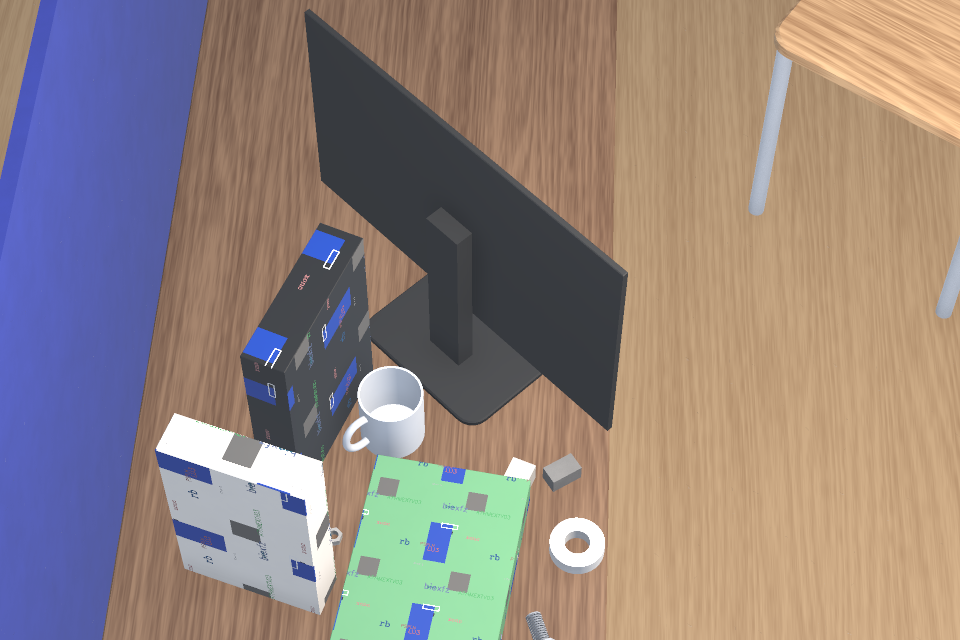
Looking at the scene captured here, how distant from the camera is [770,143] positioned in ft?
11.66

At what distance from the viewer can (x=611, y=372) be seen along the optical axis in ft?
8.07

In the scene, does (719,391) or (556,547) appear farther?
(719,391)

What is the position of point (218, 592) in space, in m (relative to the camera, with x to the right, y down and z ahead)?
(-0.322, 0.335, 2.561)

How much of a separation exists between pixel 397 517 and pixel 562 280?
1.240 feet

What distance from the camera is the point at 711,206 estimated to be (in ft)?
12.25

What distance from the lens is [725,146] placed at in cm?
381.0

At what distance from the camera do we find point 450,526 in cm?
255.1

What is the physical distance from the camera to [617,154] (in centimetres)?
380.0

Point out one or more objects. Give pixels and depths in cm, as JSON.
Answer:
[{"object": "box", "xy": [248, 512], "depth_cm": 238.1}]

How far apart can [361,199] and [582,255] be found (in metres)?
0.47

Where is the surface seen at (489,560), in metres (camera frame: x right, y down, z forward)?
(0.012, 0.292, 2.525)

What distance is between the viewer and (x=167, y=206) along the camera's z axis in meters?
3.25

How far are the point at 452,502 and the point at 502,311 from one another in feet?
0.80

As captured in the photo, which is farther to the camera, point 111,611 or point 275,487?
point 111,611

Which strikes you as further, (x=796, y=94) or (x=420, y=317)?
(x=796, y=94)

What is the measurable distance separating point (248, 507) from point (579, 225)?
2.399 ft

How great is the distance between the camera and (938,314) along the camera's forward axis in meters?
3.60
